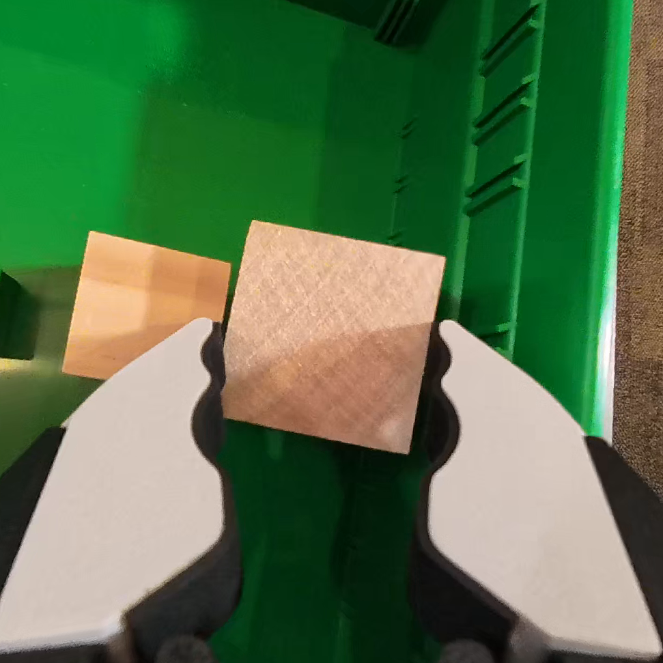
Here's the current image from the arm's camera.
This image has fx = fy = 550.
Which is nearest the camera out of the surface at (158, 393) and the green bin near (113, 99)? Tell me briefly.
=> It's the surface at (158, 393).
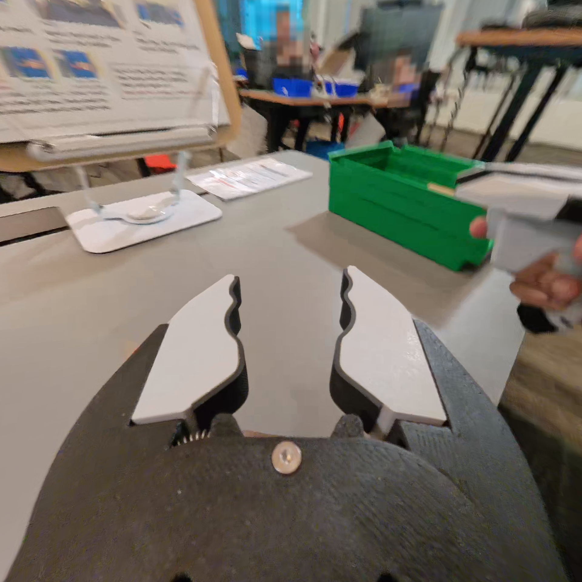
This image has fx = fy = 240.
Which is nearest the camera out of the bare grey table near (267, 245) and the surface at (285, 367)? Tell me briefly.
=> It's the surface at (285, 367).
